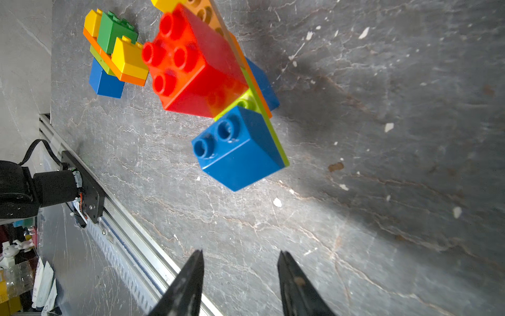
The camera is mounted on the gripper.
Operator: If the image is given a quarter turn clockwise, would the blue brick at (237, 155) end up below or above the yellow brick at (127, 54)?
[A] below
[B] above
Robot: A
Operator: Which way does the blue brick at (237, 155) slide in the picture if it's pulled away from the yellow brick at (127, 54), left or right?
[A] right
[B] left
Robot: A
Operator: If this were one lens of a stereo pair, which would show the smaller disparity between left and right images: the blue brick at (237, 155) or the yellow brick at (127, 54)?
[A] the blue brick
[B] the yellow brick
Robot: B
